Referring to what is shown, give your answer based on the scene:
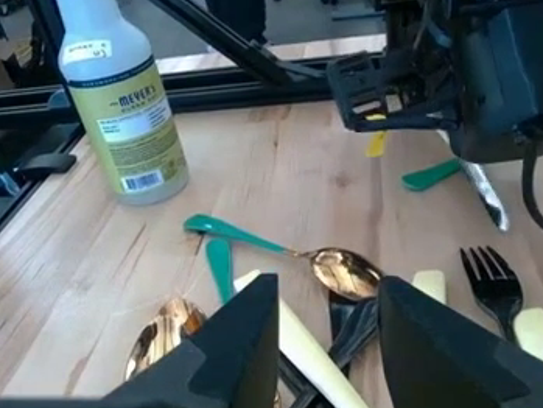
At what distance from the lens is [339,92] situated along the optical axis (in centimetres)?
36.0

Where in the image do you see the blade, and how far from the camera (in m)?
(492,201), 0.353 m

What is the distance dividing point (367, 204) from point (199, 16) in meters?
0.26

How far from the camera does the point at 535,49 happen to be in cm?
22.9

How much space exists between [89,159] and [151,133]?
5.66 inches

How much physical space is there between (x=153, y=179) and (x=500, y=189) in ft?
0.88

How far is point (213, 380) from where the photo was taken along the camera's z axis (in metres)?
0.06

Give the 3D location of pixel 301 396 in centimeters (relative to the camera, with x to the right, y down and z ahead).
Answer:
(1.5, 9.5, 24.8)

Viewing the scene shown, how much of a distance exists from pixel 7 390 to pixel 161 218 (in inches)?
6.38

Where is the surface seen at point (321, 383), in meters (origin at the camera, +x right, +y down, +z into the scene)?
(0.024, 0.087, 0.242)

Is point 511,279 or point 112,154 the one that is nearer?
point 511,279

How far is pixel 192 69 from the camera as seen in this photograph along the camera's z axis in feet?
2.11

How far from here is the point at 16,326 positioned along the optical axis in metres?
0.33

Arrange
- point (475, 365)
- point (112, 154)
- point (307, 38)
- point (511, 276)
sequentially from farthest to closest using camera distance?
point (307, 38) → point (112, 154) → point (511, 276) → point (475, 365)

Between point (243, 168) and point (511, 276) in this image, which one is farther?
point (243, 168)

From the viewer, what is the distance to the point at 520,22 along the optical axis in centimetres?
23.2

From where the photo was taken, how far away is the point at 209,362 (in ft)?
0.22

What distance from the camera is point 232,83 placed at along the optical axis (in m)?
0.57
